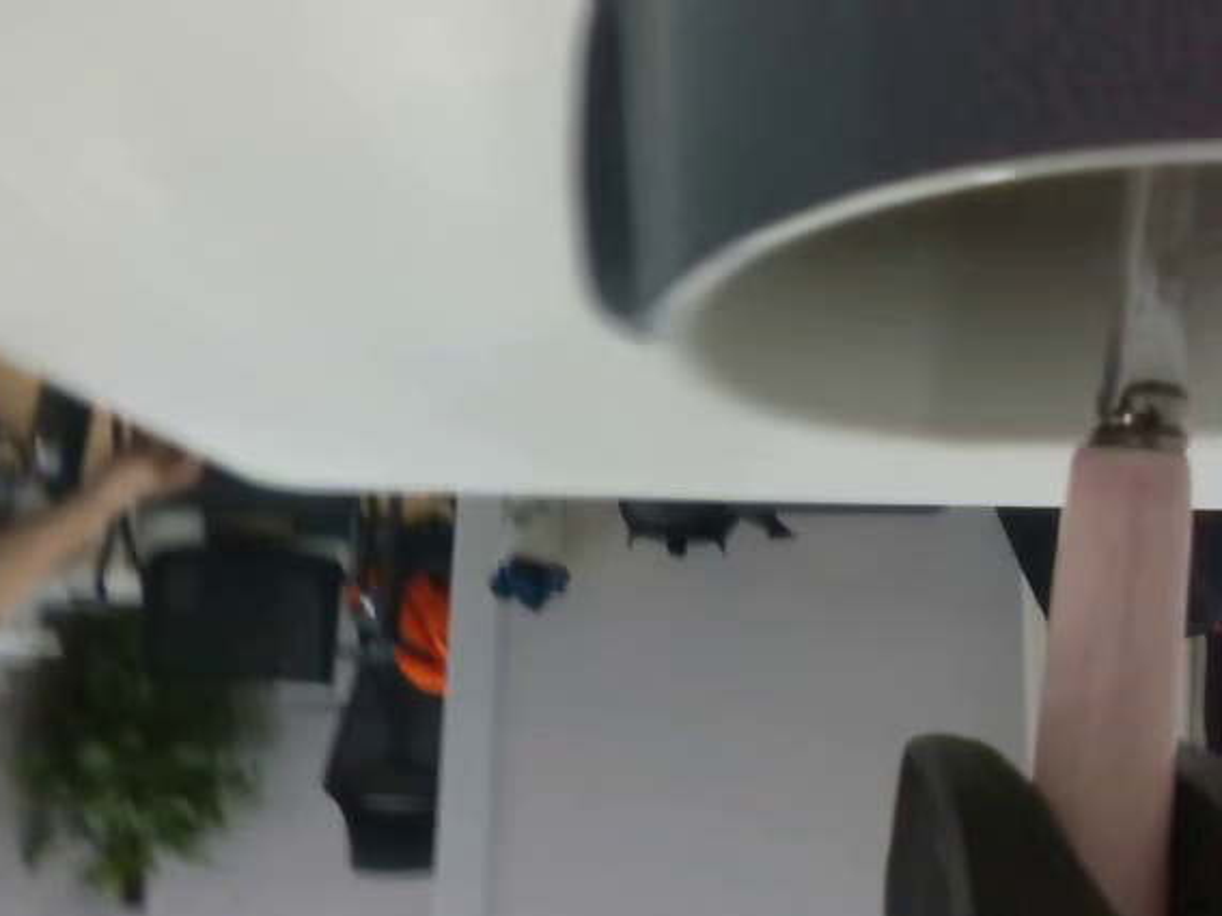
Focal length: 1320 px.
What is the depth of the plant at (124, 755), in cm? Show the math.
Actual size: about 64.2 cm
Endpoints: (33, 720), (241, 801)
Apparent size = sqrt((241 - 33)^2 + (801 - 720)^2) = 223 px
Depth = focal length * actual size / apparent size = 1320 * 64.2 / 223 = 380.0 cm
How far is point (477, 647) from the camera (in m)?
1.544
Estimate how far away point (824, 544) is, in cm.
144.8
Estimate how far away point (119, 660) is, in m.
3.797
